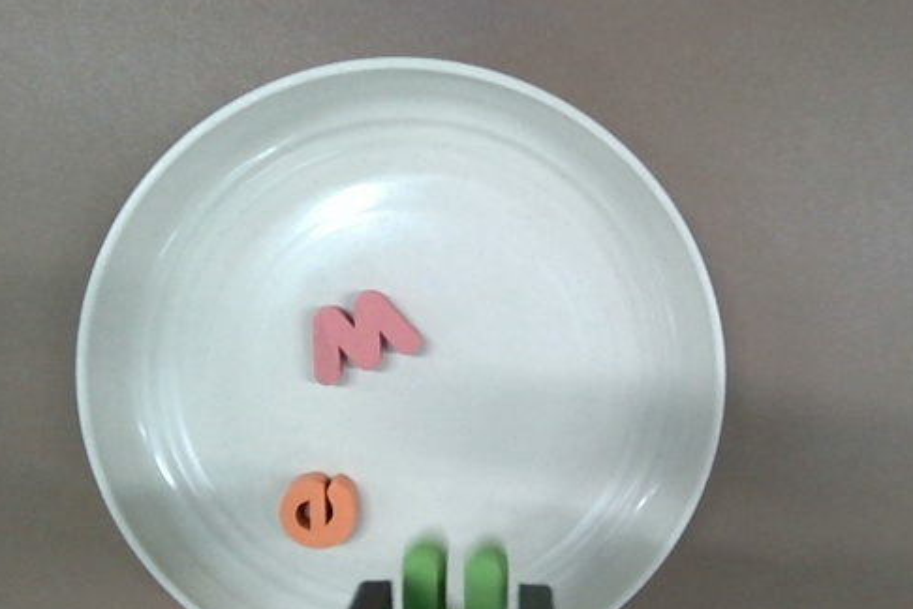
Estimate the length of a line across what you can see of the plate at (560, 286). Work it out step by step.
Physical size ≈ 19.8 cm
Edge pixels: (86, 300), (718, 439)
Size in pixels = √((718 − 86)² + (439 − 300)²) = 647 px
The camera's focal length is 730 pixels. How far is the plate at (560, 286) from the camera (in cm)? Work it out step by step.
Distance = focal length × physical size ÷ size in pixels = 730 × 19.8 ÷ 647 = 22.3 cm
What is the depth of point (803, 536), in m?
0.268
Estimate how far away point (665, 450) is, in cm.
24.2
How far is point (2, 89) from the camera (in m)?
0.226
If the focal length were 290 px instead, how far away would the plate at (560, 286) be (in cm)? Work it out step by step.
Distance = focal length × physical size ÷ size in pixels = 290 × 19.8 ÷ 647 = 8.9 cm
